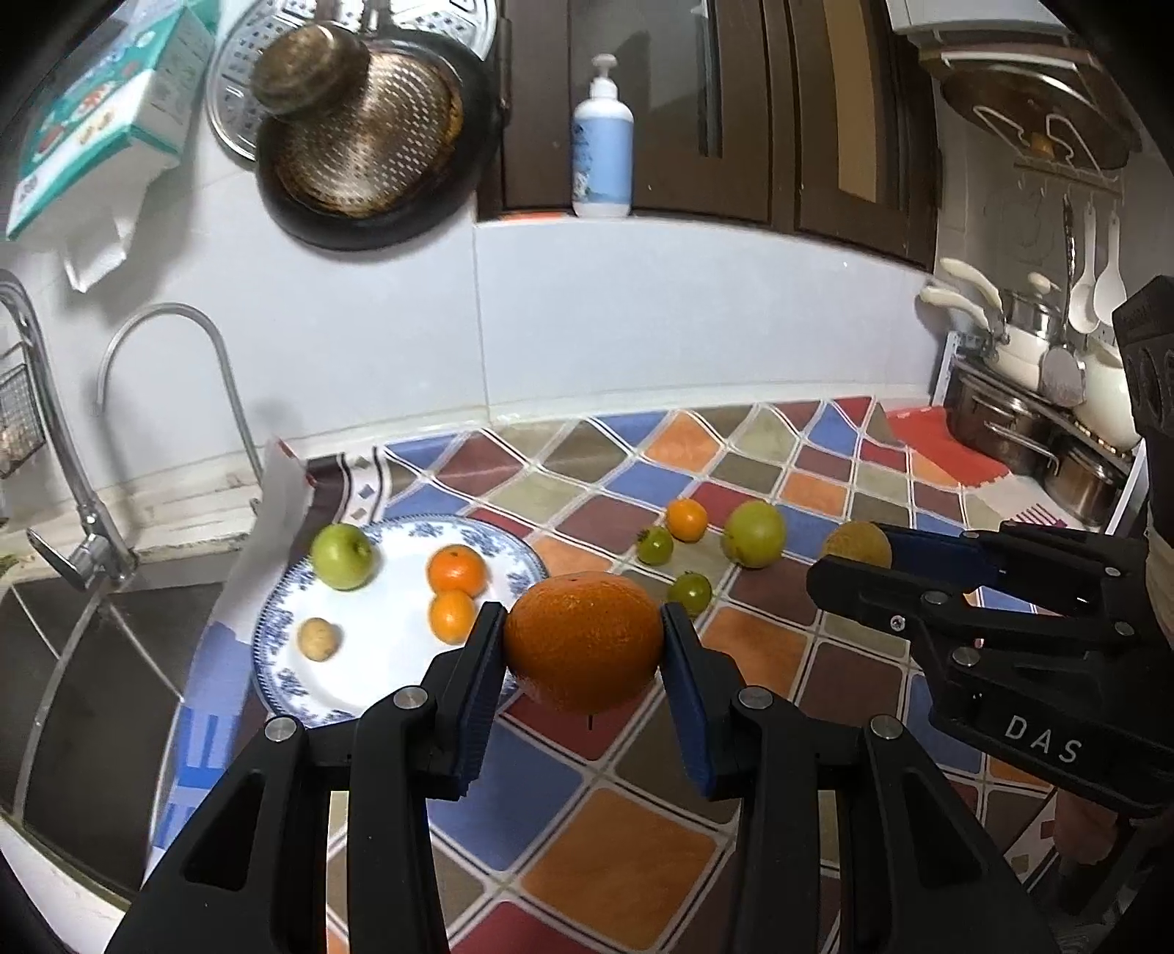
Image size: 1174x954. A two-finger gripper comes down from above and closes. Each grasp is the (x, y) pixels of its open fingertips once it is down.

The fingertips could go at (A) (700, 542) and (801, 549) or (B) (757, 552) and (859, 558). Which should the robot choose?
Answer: A

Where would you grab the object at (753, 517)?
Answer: [[695, 539], [805, 548]]

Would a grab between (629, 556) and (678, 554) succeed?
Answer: Yes

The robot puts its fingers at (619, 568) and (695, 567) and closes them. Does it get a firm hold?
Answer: No

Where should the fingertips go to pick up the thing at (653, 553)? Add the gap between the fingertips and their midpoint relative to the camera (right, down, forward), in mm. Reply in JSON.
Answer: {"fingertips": [[612, 557], [693, 547]], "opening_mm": 64, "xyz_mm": [54, 41, 338]}

